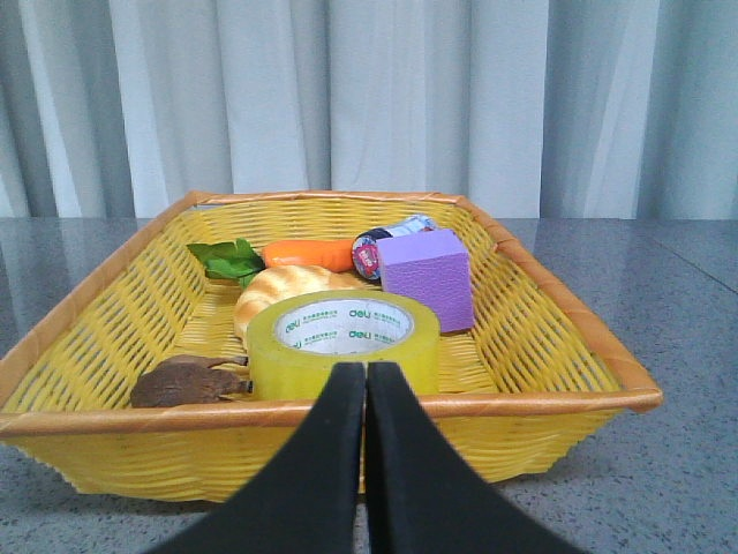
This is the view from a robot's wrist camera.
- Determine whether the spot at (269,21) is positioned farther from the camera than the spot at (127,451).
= Yes.
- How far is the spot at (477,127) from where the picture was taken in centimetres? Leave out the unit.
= 70.4
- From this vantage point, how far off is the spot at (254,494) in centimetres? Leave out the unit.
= 6.4
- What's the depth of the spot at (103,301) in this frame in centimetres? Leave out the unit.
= 32.7
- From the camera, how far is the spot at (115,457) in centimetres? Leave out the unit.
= 22.6
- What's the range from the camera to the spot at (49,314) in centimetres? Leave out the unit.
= 28.4
